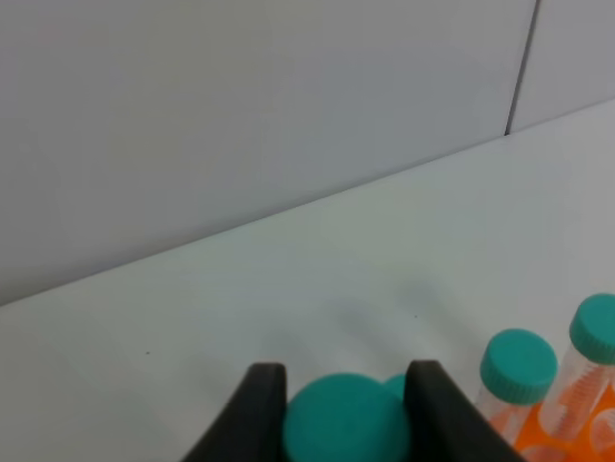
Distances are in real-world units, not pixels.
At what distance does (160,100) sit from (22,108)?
0.213 ft

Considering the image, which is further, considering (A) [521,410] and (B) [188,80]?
(B) [188,80]

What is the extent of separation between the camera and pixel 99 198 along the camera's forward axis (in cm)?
37.3

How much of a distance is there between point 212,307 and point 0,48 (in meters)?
0.16

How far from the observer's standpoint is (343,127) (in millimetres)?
422

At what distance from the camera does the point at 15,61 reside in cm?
30.7

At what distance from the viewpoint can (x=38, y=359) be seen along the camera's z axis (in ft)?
1.14

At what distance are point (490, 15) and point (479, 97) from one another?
0.06m

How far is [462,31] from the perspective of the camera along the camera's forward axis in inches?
16.46

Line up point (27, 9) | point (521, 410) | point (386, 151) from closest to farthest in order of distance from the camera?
point (521, 410) < point (27, 9) < point (386, 151)

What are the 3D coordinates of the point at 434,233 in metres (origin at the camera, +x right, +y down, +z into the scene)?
(0.079, 0.001, 0.417)

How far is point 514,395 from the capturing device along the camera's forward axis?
19.6 centimetres

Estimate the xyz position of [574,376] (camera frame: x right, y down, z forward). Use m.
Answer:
(0.090, 0.049, 0.225)

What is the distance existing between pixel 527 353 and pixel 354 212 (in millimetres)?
241

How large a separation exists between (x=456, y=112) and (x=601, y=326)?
0.914 ft

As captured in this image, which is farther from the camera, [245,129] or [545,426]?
[245,129]

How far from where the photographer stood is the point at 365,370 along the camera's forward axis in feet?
1.12

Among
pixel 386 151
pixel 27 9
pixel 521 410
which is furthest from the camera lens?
pixel 386 151

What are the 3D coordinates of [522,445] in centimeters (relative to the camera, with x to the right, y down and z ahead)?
(8.1, 8.1, 25.3)

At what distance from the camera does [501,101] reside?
477 mm

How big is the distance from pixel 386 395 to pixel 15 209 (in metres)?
0.30

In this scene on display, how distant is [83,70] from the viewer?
12.76 inches
